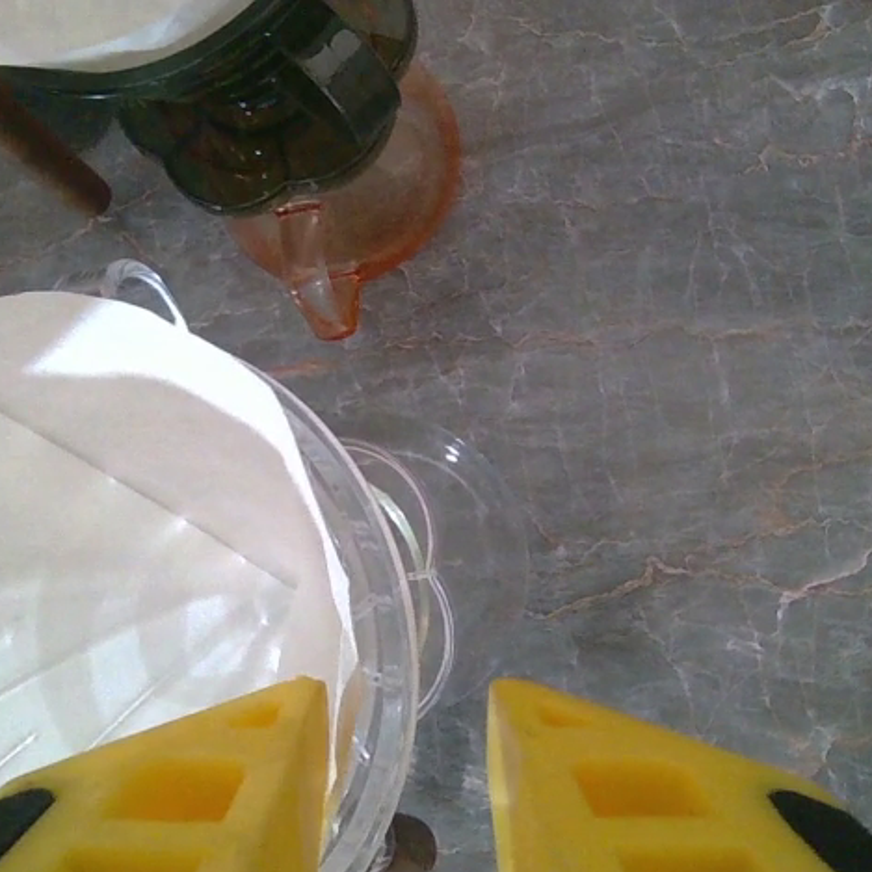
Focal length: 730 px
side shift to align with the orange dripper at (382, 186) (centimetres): left 1.1
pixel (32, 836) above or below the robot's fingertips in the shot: below
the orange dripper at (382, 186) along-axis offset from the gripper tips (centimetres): 24.8
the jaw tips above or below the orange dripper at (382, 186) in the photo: below
